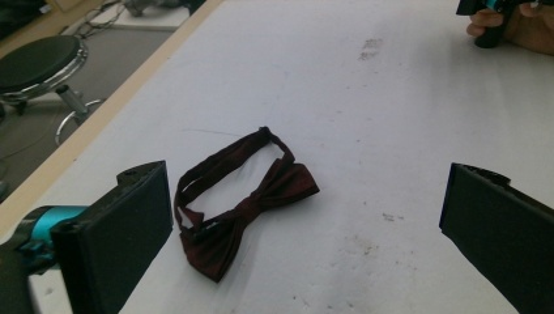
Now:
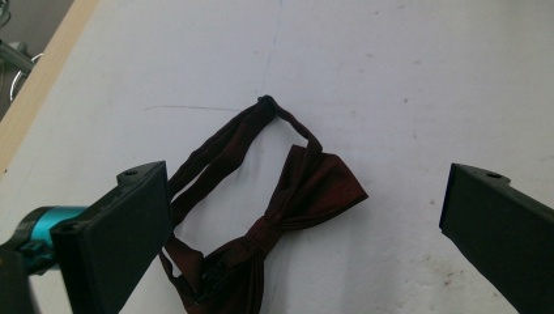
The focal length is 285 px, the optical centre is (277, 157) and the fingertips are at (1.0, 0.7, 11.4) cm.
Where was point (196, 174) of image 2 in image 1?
[209, 169]
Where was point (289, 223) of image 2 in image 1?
[265, 200]
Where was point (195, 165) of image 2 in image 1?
[209, 164]
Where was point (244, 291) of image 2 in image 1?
[227, 242]
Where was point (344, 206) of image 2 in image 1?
[303, 192]
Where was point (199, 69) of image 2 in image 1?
[224, 109]
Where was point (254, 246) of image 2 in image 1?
[239, 212]
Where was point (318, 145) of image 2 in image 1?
[292, 156]
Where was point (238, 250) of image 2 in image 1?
[228, 214]
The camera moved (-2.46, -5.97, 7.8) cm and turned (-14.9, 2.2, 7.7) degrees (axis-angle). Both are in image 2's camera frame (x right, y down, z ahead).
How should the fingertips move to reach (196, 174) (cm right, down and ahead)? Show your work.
Same point in image 1: (209, 169)
Lens distortion: small
With the camera's turn undone = (209, 169) rotated by (14.9, -2.2, -7.7) degrees = (193, 104)
Shift in y = 104 - 174 = -70 px
Pixels from centre = 104 - 157 = -53 px
Depth = (focal length * move down - pixels from centre * move ahead) / shift = (285 * (-5.97) - (-53) * 7.8) / (-70) = (-1701.45 - (-413.4)) / (-70) = -1288.05 / (-70) = 18.4 cm
Right of the camera = (x - centre x) * depth / focal length = (196 - 277) * 18.4 / 285 = -5.2 cm
Down from the camera = (y - centre y) * depth / focal length = (174 - 157) * 18.4 / 285 = 1.1 cm
From the fingertips = (right, down, depth) - fingertips = (-5.2, 1.1, 18.4) - (1.0, 0.7, 11.4) = (-6.2, 0.4, 7.0) cm
Would closing now pinch that exact spot? no
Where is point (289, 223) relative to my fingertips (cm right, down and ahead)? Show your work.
Same point in image 1: (265, 200)
Lens distortion: small
With the camera's turn undone = (265, 200) rotated by (14.9, -2.2, -7.7) degrees = (255, 128)
Shift in y = 128 - 223 = -95 px
Pixels from centre = 128 - 157 = -29 px
Depth = (focal length * move down - pixels from centre * move ahead) / shift = (285 * (-5.97) - (-29) * 7.8) / (-95) = (-1701.45 - (-226.2)) / (-95) = -1475.25 / (-95) = 15.5 cm
Right of the camera = (x - centre x) * depth / focal length = (289 - 277) * 15.5 / 285 = 0.7 cm
Down from the camera = (y - centre y) * depth / focal length = (223 - 157) * 15.5 / 285 = 3.6 cm
From the fingertips = (right, down, depth) - fingertips = (0.7, 3.6, 15.5) - (1.0, 0.7, 11.4) = (-0.3, 2.9, 4.1) cm
Would closing now pinch that exact spot? no
